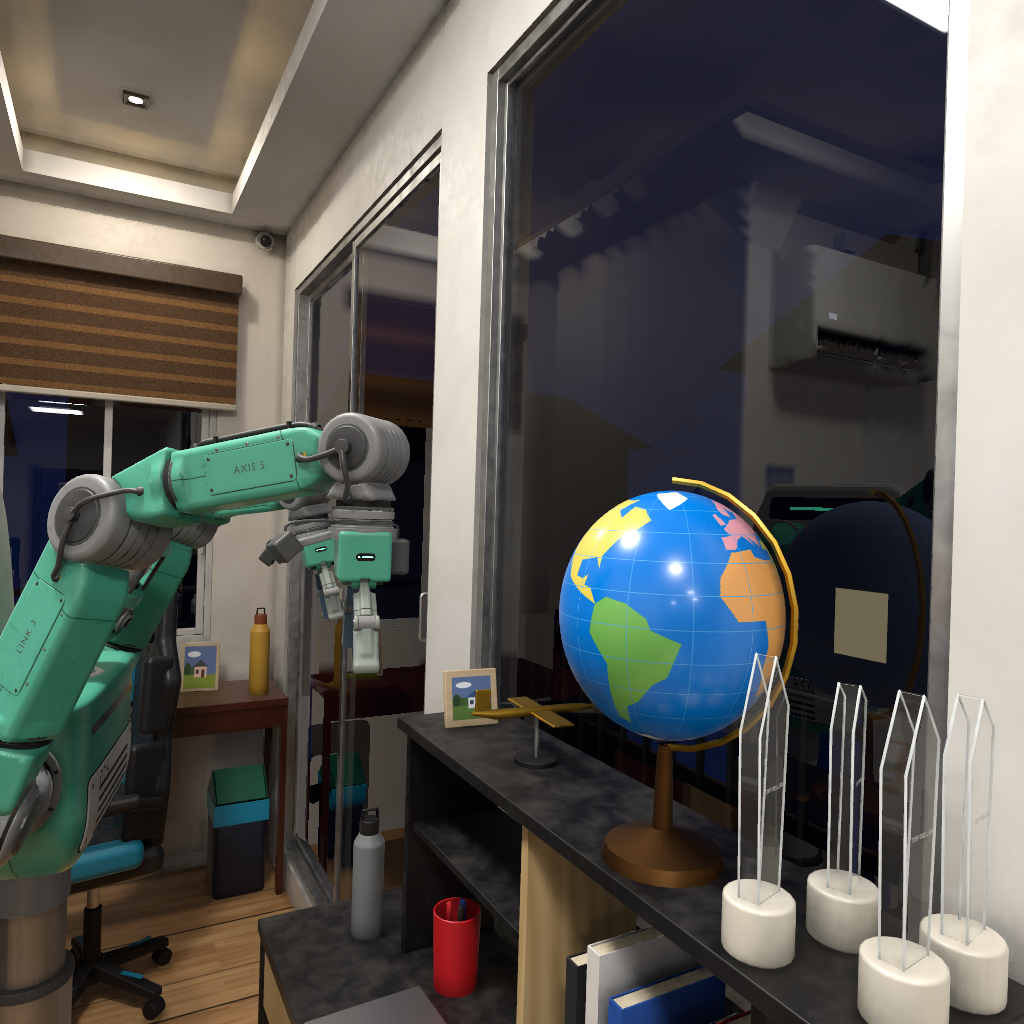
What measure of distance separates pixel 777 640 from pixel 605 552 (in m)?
0.200

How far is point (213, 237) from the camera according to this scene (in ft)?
10.864

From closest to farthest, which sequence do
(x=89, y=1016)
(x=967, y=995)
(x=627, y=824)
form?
1. (x=967, y=995)
2. (x=627, y=824)
3. (x=89, y=1016)

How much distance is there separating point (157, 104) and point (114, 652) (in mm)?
2325

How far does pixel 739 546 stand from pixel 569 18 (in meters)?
1.161

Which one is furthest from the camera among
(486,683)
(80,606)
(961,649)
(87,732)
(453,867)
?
(486,683)

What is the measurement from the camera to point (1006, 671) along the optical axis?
2.184ft

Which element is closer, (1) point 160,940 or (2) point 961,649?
(2) point 961,649

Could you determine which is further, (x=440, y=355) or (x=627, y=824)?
(x=440, y=355)

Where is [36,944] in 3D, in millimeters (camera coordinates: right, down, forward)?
(-694, 631, 1086)

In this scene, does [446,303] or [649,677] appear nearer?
[649,677]

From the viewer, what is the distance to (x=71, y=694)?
86.2 cm

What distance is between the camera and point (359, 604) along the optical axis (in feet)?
2.385

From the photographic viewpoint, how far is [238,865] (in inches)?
120.83

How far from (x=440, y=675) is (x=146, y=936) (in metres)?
1.956

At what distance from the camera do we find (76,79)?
257.6 centimetres

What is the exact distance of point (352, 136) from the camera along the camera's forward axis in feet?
8.242

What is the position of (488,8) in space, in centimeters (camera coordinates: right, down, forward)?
(-5.2, -110.6, 163.5)

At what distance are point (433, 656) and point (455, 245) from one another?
98.4cm

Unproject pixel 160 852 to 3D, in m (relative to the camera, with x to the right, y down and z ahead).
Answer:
(-1.110, 1.076, 2.351)

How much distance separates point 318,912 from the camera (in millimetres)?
1522

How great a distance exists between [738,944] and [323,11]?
2160 millimetres

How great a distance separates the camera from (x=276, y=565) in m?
3.464
